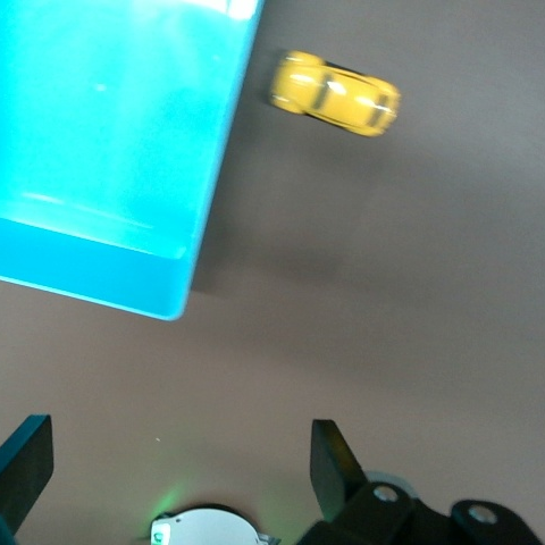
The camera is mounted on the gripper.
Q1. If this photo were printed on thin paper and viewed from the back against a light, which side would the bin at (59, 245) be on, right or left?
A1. right

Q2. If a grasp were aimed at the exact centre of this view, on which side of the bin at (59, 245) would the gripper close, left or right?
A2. right

